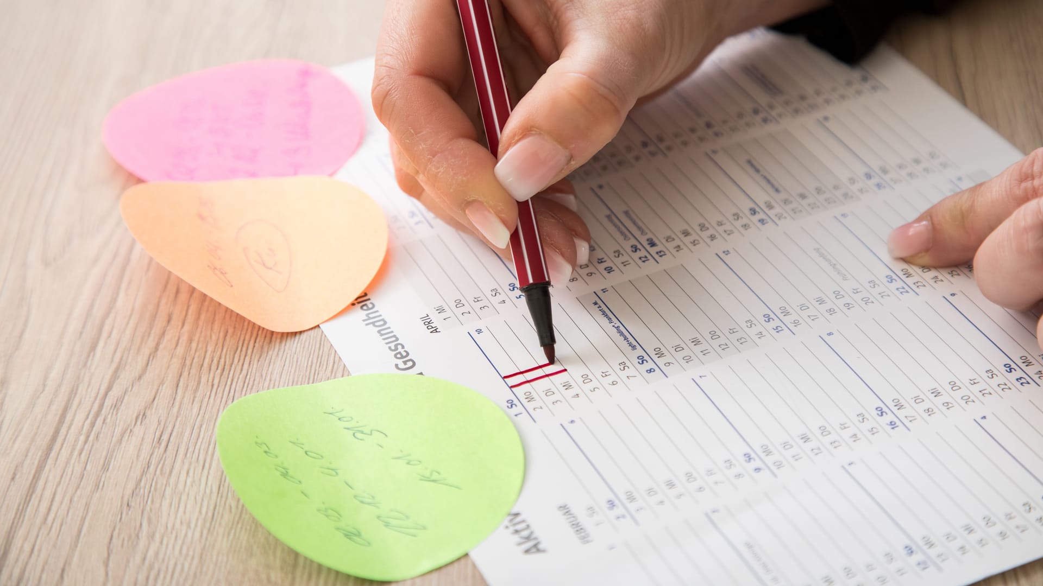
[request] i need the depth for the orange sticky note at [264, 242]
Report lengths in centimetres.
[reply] It's about 29.1 cm away.
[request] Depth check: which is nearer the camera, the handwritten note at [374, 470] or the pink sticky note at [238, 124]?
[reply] The handwritten note is closest.
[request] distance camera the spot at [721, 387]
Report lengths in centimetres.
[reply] 25.5 cm or so.
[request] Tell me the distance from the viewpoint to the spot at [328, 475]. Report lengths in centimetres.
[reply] The spot at [328, 475] sits about 24.2 cm away.
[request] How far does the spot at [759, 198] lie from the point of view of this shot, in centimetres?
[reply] Roughly 30.2 cm from the viewpoint.
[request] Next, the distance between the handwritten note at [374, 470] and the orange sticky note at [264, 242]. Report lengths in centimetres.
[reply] That's roughly 7.9 cm.
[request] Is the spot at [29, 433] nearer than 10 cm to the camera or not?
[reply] No.
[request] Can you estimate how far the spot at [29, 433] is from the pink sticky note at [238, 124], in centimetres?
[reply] Roughly 11.2 cm in a straight line.
